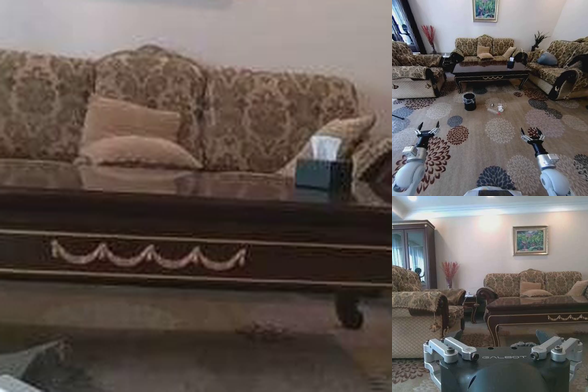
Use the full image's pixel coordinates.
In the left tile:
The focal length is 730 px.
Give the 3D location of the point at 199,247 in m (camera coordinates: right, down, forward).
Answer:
(0.006, 0.121, 1.743)

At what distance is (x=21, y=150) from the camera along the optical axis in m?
3.33

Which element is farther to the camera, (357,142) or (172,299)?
(357,142)

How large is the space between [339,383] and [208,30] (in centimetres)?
230.9

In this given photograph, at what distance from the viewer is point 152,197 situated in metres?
1.69

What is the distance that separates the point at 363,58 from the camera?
3.92m

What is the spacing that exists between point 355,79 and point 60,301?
210.8 cm

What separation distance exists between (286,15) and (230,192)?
227.1 centimetres

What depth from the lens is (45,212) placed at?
5.525ft

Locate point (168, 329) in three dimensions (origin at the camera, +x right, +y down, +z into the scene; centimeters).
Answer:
(-9.0, 44.0, 241.8)

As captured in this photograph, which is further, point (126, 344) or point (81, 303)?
point (81, 303)

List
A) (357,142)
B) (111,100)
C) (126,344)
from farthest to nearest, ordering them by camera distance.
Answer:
(111,100) > (357,142) > (126,344)

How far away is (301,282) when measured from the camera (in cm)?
178.4

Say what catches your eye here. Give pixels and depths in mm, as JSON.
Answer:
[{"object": "table", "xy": [135, 236], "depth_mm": 1720}]

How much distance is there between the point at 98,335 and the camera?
2299mm

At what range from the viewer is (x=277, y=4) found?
3849mm

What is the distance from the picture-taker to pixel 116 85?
3.52 m

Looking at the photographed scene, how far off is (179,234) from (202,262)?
0.09 metres
